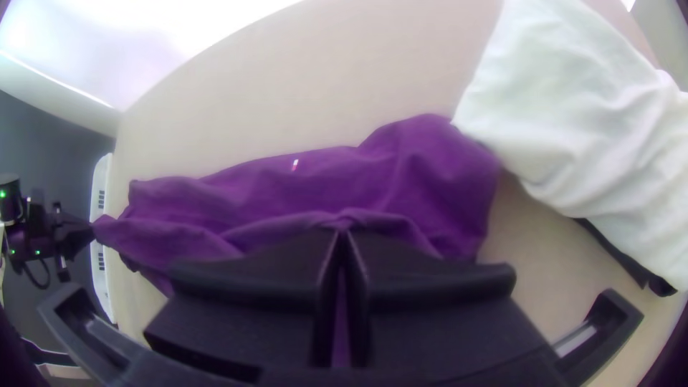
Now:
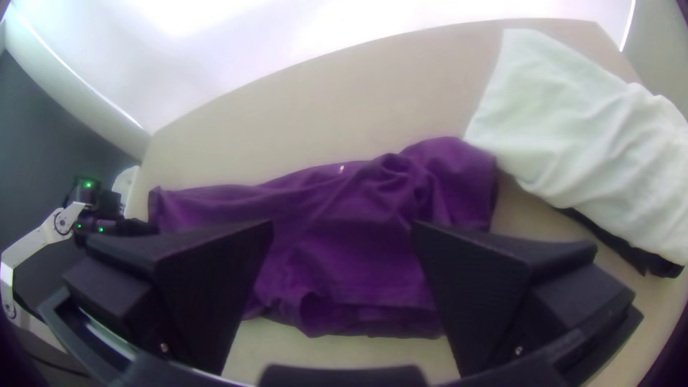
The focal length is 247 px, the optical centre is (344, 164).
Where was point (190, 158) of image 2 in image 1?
[153, 142]
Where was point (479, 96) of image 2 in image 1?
[473, 57]
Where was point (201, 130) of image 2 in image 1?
[161, 109]
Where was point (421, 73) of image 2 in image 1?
[398, 26]
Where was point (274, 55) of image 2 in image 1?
[232, 15]
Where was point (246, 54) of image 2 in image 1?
[202, 18]
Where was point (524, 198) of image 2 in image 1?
[526, 201]
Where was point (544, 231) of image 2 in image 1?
[545, 237]
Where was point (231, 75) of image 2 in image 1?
[191, 42]
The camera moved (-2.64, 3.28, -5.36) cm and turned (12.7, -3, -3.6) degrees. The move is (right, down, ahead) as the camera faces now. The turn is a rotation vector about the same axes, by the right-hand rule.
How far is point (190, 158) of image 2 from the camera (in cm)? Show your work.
Same point in image 1: (153, 142)
Lens distortion: too large to triangulate
Depth by eye ≈ 44.9 cm
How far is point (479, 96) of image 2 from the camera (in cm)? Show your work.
Same point in image 1: (473, 57)
Lens distortion: too large to triangulate
Depth by eye ≈ 25.3 cm
